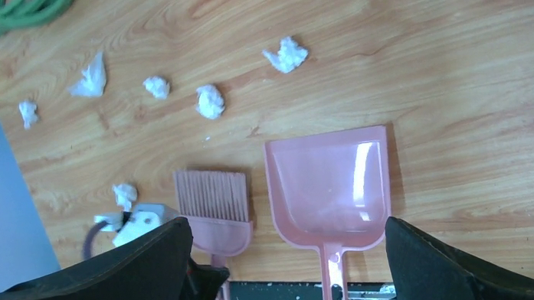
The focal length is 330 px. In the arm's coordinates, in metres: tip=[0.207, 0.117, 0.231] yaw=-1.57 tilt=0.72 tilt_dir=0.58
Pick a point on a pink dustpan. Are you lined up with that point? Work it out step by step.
Pink dustpan: at (328, 180)
Spot straight below the gripper: (378, 143)
Error right in the image ≈ -0.054 m
Error up in the image ≈ -0.046 m
Image right, in the arm's axes = (cos(yaw), sin(yaw)) = (cos(-1.57), sin(-1.57)) = (0.001, -1.000)
Image up, in the arm's axes = (-sin(yaw), cos(yaw)) = (1.000, 0.001)
Move = error right × image right + error up × image up = -0.054 × (0.001, -1.000) + (-0.046) × (1.000, 0.001) = (-0.046, 0.054) m
New position = tip + move = (0.207, 0.117) + (-0.046, 0.054) = (0.161, 0.171) m
Length of the move = √((-0.046)² + 0.054²) = 0.071 m
Lined up (within 0.02 m)? 0.071 ≥ 0.02, so no
